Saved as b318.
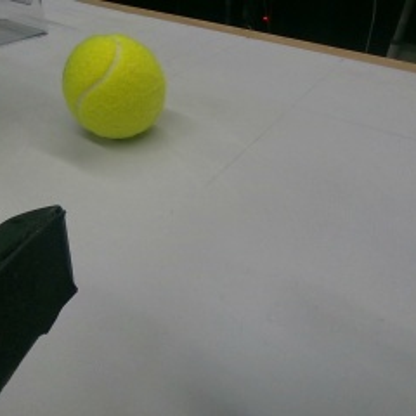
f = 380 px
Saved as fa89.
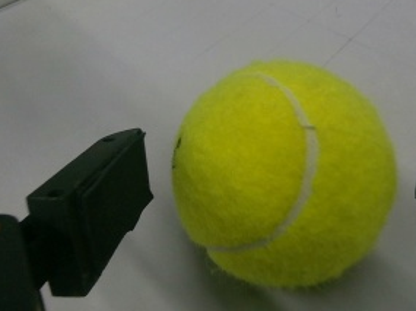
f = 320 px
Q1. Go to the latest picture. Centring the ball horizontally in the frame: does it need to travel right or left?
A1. left

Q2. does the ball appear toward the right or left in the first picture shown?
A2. left

